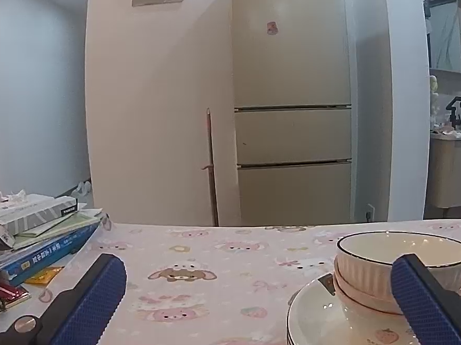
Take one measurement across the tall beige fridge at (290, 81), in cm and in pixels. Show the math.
True span ~ 50.9 cm
Edges: (234, 84), (349, 79)
Apparent span = sqrt((349 - 234)**2 + (84 - 79)**2) = 115 px
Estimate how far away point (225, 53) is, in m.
1.771
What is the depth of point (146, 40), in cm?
171.8
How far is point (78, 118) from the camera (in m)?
3.650
